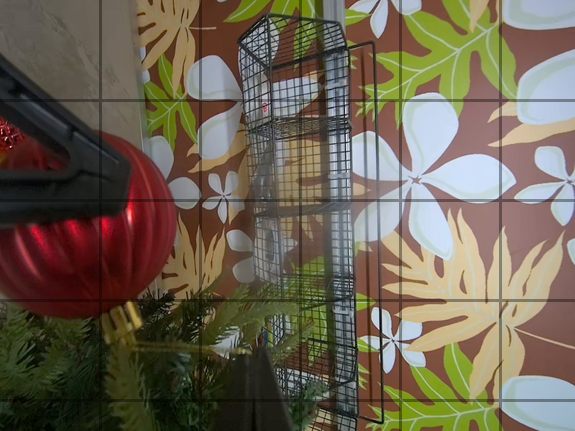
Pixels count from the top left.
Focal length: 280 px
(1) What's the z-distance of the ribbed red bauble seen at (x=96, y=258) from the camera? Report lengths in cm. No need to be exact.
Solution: 7
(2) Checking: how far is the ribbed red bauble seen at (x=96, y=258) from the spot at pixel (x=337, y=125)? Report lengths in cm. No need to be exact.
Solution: 42
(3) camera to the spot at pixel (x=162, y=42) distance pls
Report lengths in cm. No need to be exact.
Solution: 54
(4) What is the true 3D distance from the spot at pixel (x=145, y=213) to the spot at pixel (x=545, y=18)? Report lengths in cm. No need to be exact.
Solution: 53
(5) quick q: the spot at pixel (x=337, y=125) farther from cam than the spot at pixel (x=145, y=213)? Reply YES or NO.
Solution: YES.
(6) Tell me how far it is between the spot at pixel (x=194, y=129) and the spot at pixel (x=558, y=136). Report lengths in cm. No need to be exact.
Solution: 56
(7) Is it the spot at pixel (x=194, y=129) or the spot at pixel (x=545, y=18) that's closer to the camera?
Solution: spot at pixel (x=545, y=18)
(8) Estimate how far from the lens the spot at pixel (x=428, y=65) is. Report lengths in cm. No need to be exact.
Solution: 43
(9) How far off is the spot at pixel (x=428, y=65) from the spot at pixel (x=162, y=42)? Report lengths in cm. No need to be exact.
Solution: 49
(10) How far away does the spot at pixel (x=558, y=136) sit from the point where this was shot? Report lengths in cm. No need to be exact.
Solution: 40
